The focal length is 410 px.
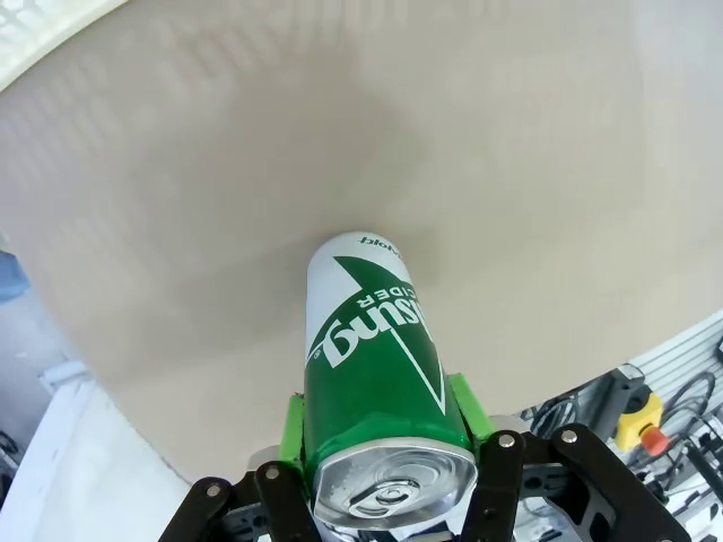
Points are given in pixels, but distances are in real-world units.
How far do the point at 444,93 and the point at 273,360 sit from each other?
0.592ft

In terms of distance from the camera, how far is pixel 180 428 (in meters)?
0.265

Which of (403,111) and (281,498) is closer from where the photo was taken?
(281,498)

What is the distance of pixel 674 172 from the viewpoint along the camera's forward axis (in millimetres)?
213

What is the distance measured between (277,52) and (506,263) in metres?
0.169

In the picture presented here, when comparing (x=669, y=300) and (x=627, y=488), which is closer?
(x=627, y=488)

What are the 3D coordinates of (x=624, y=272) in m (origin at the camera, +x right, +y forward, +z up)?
(0.179, 0.249, 0.014)

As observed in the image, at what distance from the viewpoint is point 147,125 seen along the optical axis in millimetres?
165

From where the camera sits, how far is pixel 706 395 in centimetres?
56.1

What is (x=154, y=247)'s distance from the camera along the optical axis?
0.197 metres

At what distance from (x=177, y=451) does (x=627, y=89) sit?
395mm

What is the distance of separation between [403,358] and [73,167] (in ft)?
0.622

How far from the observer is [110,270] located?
19.9 centimetres

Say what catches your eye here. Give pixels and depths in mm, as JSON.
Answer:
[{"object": "can", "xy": [377, 340], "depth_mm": 125}]

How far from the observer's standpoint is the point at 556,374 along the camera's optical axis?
289 millimetres

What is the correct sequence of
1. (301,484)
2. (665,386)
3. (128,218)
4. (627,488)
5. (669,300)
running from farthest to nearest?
1. (665,386)
2. (669,300)
3. (128,218)
4. (301,484)
5. (627,488)

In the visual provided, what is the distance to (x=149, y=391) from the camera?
24.5 cm

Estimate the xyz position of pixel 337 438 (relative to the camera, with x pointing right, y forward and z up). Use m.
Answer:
(-0.008, 0.098, -0.037)
